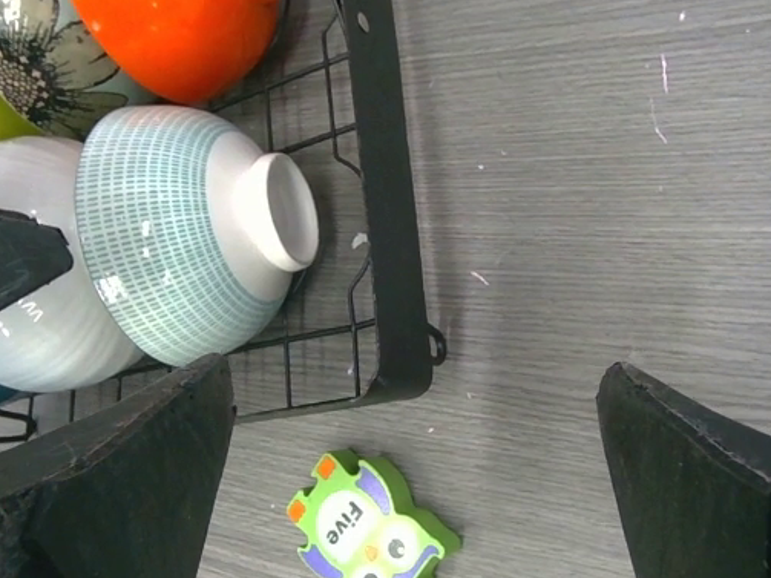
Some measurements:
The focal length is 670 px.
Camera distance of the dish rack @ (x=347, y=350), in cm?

31.7

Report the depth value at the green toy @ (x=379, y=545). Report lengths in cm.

27.7

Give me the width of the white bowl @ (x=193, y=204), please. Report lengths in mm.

91

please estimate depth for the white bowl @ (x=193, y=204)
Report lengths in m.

0.239

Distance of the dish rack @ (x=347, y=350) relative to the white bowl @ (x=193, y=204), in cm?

10.8

